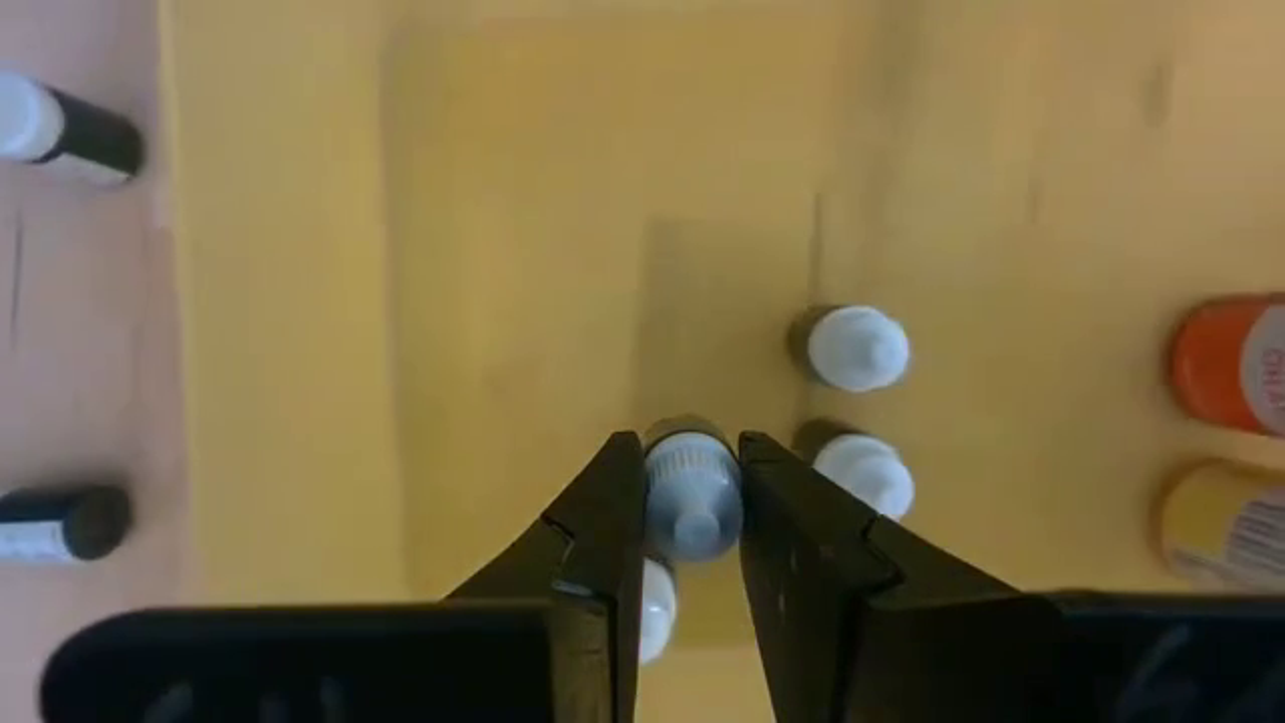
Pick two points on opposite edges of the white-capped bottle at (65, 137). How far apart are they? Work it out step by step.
Real size ~ 1.9 cm
Opposite edges: (55, 173), (77, 98)
Apparent size = sqrt((77 - 55)**2 + (173 - 98)**2) = 78 px
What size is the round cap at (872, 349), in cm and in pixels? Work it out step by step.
Real size ~ 2.1 cm
Opposite edges: (808, 349), (908, 349)
Apparent size = 908 - 808 = 100 px
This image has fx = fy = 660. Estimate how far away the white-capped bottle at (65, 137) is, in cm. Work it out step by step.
Depth = focal length * real size / apparent size = 660 * 1.9 / 78 = 16.1 cm
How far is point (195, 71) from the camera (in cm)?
17.0
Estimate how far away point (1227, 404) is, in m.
0.150
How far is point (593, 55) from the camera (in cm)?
16.8
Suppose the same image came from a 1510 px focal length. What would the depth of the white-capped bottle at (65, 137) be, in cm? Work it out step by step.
Depth = focal length * real size / apparent size = 1510 * 1.9 / 78 = 36.8 cm
